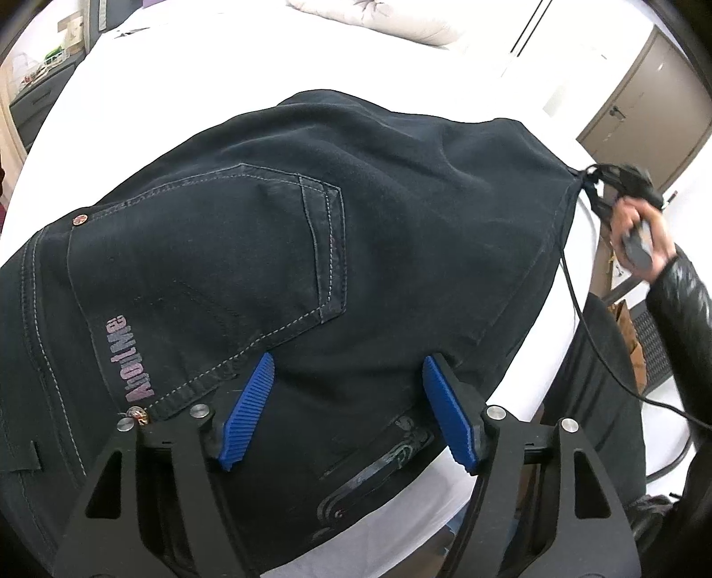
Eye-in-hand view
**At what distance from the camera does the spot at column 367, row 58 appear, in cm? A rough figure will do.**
About 45 cm

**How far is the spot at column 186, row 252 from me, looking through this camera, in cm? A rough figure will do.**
About 11 cm

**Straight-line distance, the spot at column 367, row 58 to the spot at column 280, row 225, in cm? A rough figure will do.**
About 57 cm

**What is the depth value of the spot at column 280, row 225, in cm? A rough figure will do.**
About 13 cm

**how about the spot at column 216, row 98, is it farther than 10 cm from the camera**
Yes

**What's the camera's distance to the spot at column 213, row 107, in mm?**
About 233 mm

